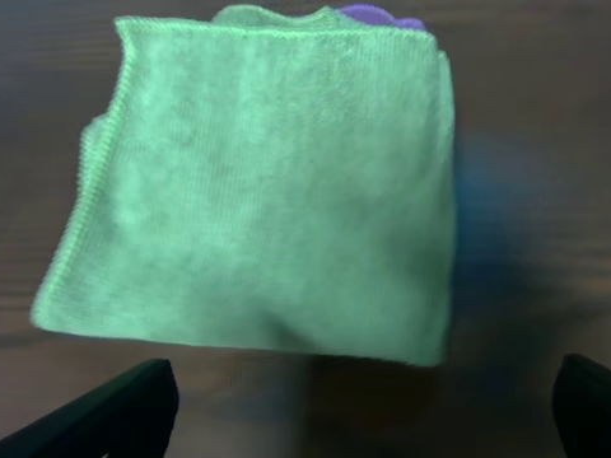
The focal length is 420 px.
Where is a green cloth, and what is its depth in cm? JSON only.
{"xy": [259, 235], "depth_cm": 15.6}
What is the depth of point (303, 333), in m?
0.15
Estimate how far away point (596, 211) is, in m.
0.19
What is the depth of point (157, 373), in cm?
9.1
